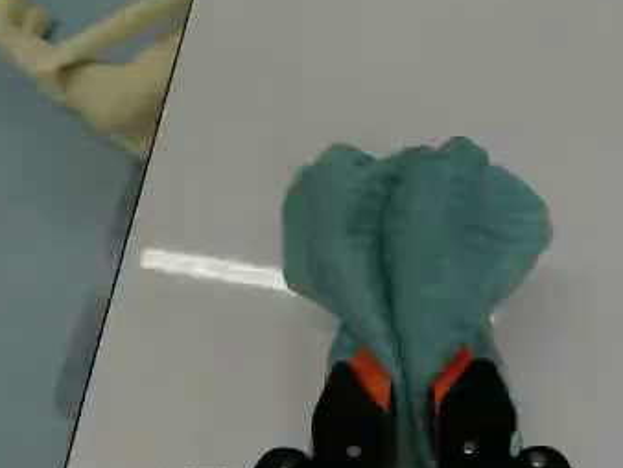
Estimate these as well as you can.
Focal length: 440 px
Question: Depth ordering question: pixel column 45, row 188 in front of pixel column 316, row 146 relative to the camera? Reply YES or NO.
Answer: NO

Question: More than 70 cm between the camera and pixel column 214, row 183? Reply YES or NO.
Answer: NO

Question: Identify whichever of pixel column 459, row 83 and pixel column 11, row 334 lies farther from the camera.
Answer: pixel column 11, row 334

